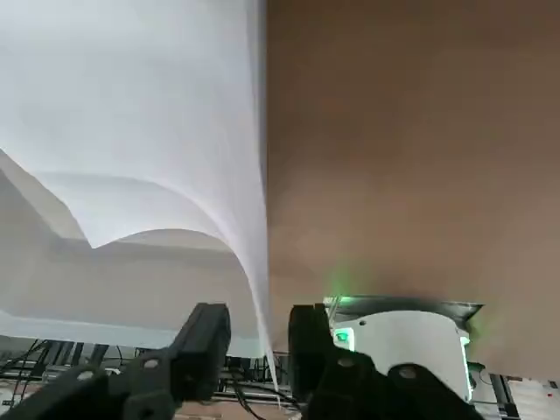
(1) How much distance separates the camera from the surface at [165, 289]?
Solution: roughly 13.5 inches
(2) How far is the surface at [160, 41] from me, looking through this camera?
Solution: roughly 7.3 inches
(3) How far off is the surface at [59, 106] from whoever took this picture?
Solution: roughly 8.8 inches
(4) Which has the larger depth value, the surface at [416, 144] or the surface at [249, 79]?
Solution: the surface at [416, 144]
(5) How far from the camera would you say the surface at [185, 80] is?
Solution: roughly 8.0 inches
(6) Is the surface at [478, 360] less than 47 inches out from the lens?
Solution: yes
